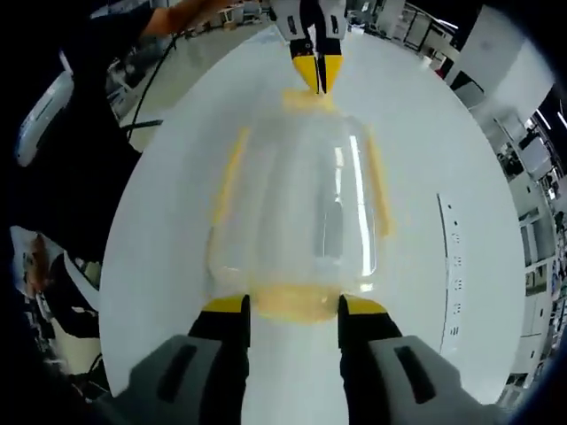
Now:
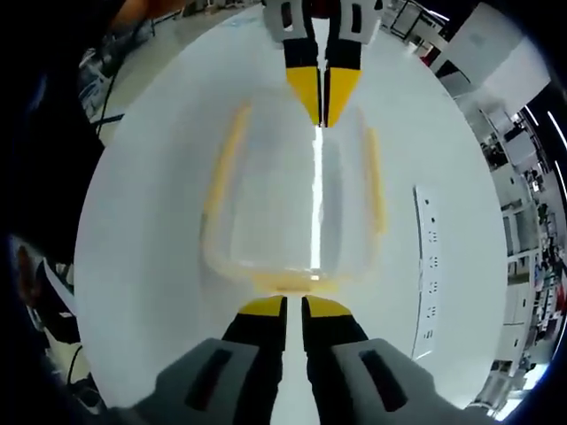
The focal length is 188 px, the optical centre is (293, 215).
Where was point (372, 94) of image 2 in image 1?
[396, 109]
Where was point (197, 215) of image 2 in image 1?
[249, 213]
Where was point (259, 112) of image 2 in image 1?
[300, 125]
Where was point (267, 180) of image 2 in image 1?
[314, 184]
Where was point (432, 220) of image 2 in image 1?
[455, 223]
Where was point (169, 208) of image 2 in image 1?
[221, 206]
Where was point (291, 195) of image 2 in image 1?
[335, 198]
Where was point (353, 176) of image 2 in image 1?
[386, 183]
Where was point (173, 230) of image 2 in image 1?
[224, 226]
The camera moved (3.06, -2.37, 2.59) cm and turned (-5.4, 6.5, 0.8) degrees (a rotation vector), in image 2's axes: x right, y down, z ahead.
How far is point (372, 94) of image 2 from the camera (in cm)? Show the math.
In image 1: (396, 109)
Lens distortion: too large to triangulate
Depth ≈ 34.2 cm
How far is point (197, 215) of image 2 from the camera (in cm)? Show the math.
In image 1: (249, 213)
Lens distortion: too large to triangulate
Depth ≈ 19.9 cm
